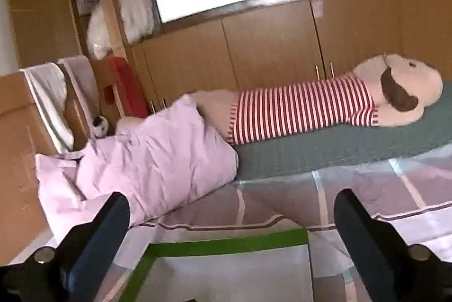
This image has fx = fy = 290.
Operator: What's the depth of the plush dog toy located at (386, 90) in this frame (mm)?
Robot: 879 mm.
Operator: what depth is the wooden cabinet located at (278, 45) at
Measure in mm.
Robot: 1192 mm.
